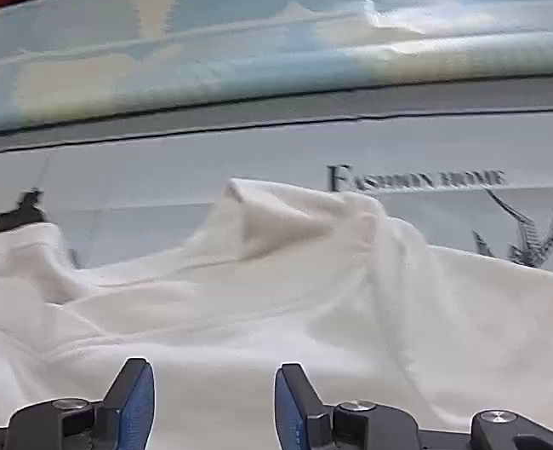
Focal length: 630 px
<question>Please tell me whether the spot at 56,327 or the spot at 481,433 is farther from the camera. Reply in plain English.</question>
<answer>That would be the spot at 56,327.</answer>
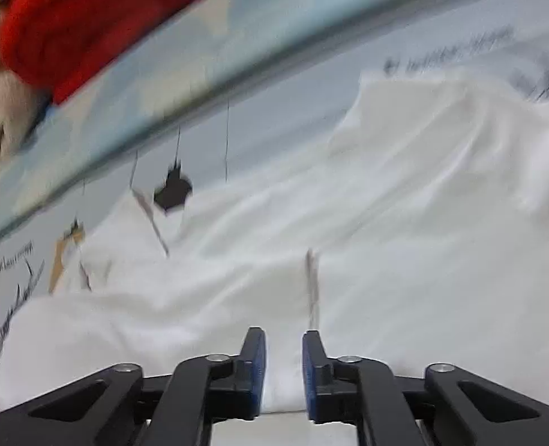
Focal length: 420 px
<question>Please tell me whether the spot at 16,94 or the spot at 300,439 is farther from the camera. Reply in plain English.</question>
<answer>That would be the spot at 16,94.</answer>
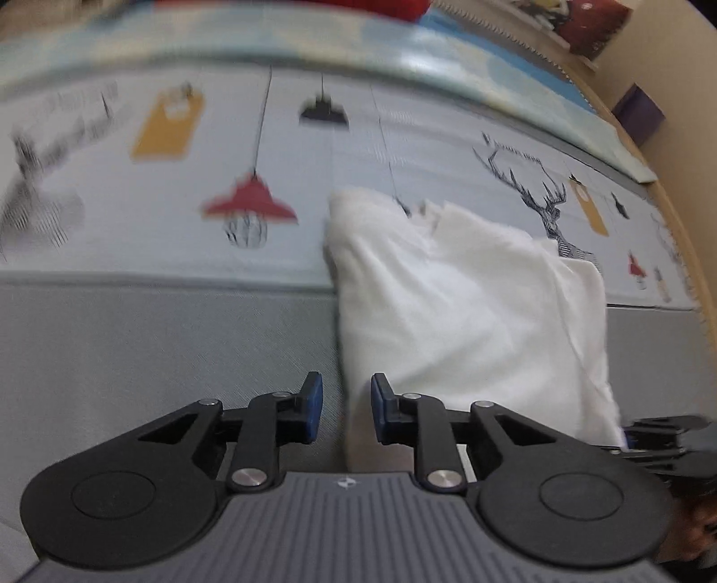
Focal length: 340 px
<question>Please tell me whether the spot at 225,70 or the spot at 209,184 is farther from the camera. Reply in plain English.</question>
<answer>That would be the spot at 225,70.</answer>
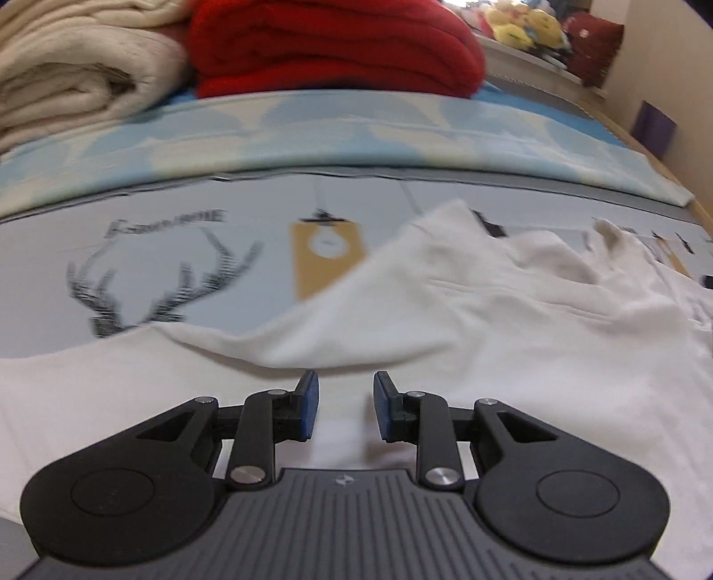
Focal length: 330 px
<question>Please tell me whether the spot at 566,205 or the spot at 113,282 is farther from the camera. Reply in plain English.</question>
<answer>That would be the spot at 566,205.</answer>
